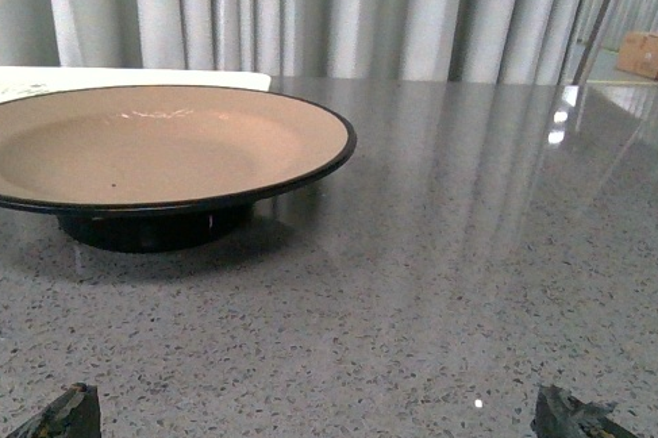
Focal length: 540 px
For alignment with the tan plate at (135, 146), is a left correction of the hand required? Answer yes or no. Yes
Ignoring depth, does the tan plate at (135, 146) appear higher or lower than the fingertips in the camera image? In the camera image, the tan plate at (135, 146) appears higher than the fingertips.
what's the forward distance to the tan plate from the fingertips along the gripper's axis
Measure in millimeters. That'd be 269 mm.
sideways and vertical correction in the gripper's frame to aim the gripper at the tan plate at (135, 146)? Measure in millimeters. The gripper should go 91 mm to the left and 30 mm down.
